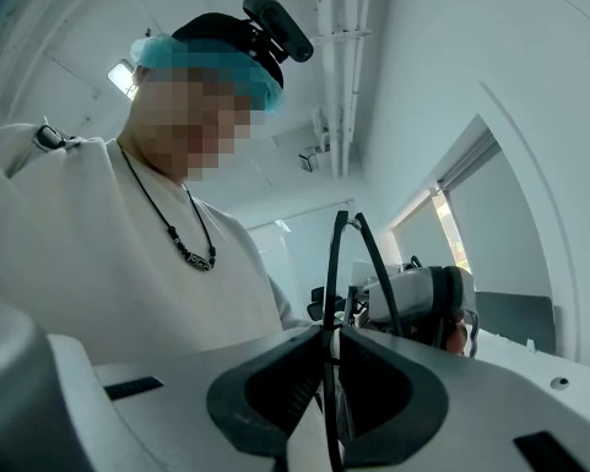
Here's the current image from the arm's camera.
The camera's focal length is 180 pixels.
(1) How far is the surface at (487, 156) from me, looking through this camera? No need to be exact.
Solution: about 59 cm
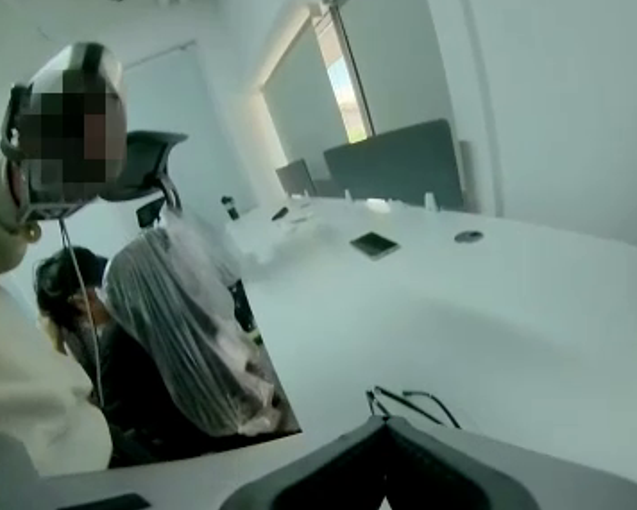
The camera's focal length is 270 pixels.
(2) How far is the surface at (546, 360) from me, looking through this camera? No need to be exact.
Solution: about 22 cm
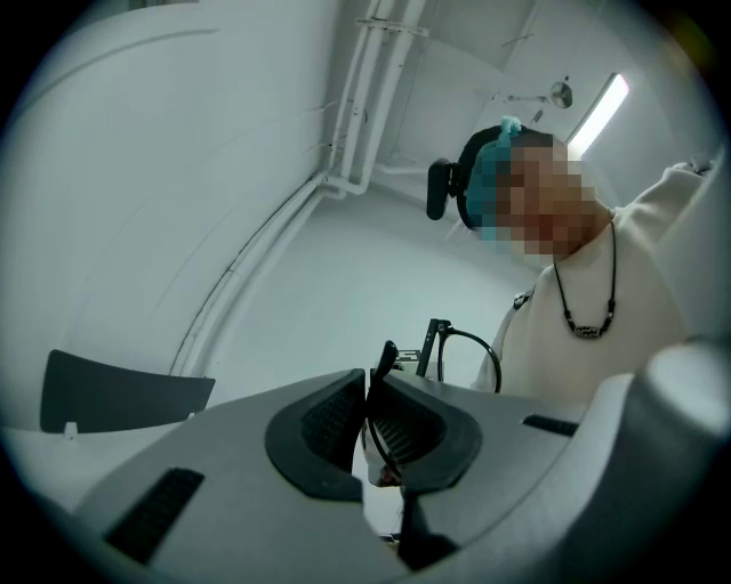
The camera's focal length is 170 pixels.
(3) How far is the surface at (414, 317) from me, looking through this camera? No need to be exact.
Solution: about 126 cm
